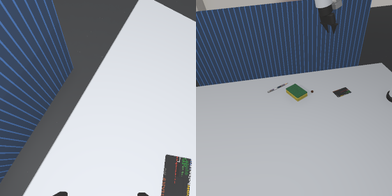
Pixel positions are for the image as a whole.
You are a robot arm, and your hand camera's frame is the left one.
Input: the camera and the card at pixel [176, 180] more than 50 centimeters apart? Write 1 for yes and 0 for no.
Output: 0
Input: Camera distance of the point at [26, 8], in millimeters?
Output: 623 millimeters
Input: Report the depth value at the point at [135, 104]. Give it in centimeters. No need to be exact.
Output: 39 centimeters
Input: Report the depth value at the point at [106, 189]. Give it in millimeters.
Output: 345 millimeters
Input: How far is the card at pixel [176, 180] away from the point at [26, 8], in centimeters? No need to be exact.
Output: 62 centimeters
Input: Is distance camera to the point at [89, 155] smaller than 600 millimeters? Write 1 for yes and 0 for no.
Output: 1
